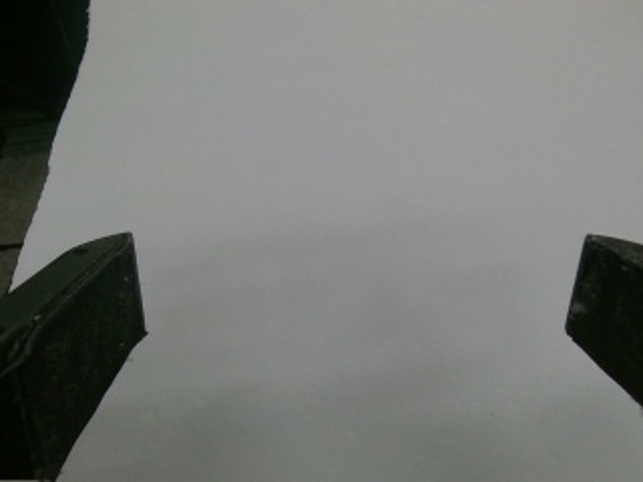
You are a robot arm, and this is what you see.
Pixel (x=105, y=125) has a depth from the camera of 0.222 metres.
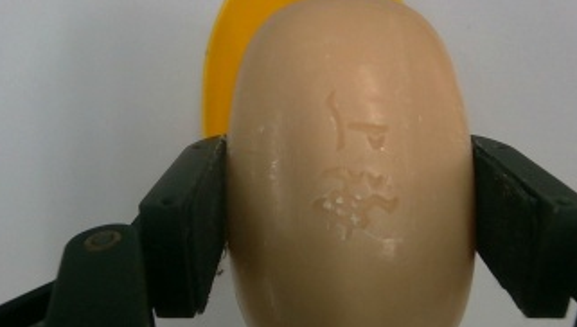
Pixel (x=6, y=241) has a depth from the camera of 0.171 metres.
